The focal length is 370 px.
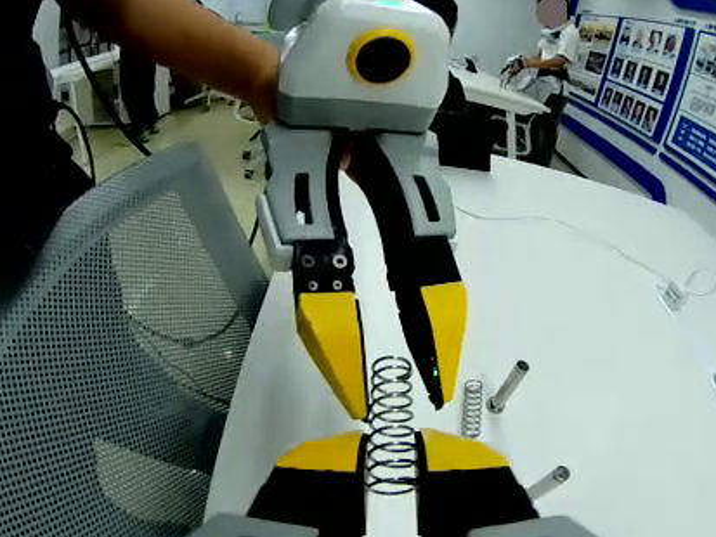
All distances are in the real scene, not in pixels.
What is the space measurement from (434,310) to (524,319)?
28.0cm

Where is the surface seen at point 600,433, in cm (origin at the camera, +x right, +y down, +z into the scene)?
(21.9, 15.6, 25.6)

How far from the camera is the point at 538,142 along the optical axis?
7.284ft

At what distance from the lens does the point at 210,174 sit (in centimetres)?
30.8

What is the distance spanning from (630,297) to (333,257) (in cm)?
50.2

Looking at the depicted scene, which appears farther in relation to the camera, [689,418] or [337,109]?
[689,418]

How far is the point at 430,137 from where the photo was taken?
0.173 meters

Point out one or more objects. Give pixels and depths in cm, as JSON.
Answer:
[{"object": "pin", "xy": [505, 388], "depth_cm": 26.1}, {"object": "small spring", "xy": [474, 409], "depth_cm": 27.1}]

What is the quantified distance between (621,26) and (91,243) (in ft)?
13.793

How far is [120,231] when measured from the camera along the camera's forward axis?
22.7cm

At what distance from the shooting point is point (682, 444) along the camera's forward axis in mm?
233

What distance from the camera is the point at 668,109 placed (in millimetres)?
1885

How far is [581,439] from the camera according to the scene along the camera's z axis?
254 millimetres

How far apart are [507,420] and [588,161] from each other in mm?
3889

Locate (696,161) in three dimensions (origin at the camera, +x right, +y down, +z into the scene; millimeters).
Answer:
(2353, -753, 1652)

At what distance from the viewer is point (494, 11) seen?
11.543ft

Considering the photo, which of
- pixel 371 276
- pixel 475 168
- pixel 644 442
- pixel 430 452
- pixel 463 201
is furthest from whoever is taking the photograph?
pixel 475 168

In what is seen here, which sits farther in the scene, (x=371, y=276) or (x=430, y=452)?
(x=371, y=276)
